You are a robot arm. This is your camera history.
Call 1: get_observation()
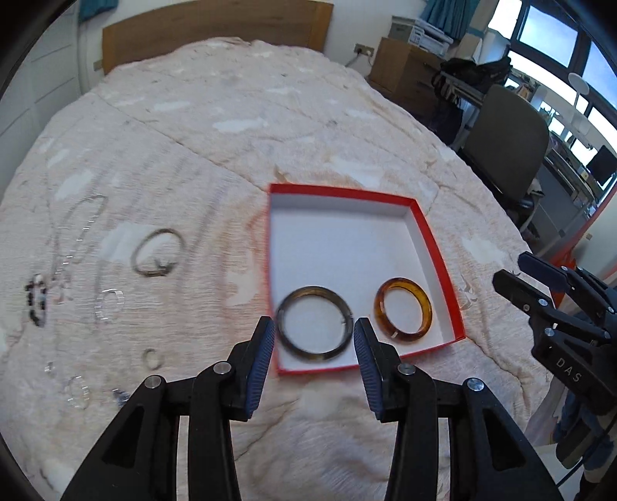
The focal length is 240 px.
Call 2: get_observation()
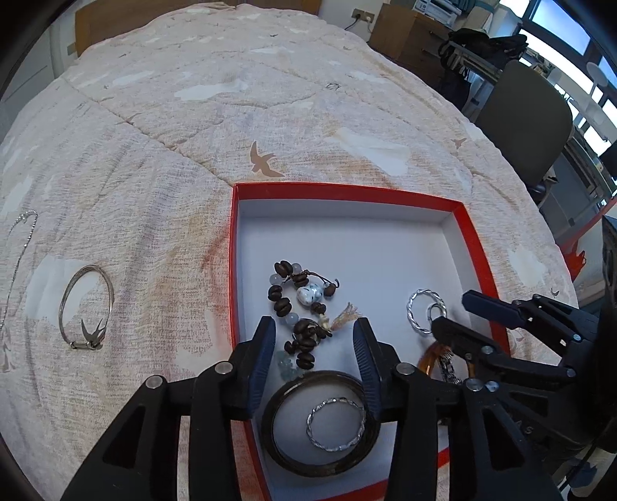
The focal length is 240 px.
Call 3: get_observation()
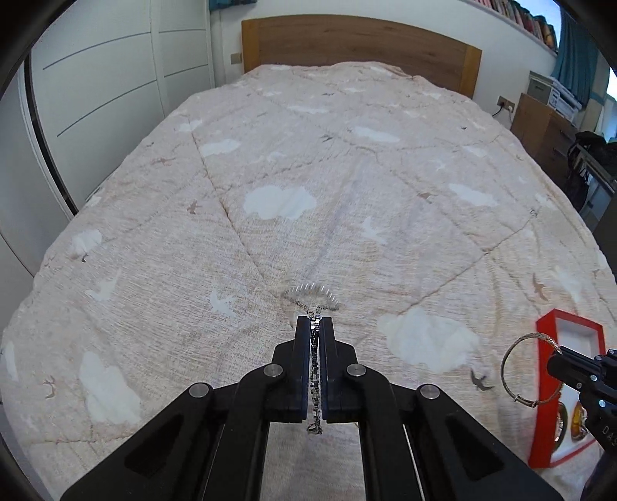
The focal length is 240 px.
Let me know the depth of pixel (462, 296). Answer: 23.7 centimeters.
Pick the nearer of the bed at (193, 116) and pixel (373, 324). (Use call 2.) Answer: Pixel (373, 324).
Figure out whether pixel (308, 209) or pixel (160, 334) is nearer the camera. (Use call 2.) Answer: Pixel (160, 334).
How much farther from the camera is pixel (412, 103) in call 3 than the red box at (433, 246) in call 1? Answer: 46.0 centimeters.
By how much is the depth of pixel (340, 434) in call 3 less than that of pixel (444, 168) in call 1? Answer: 31.6 centimeters.
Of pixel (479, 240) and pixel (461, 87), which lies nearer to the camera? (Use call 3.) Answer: Pixel (479, 240).
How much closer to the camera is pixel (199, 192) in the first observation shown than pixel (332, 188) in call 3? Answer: 5.7 centimeters.
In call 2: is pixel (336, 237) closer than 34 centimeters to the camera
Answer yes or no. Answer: Yes.
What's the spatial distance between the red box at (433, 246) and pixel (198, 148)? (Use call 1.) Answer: 41.0 centimeters.
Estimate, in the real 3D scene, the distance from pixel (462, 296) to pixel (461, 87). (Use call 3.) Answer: 164.6 centimeters.
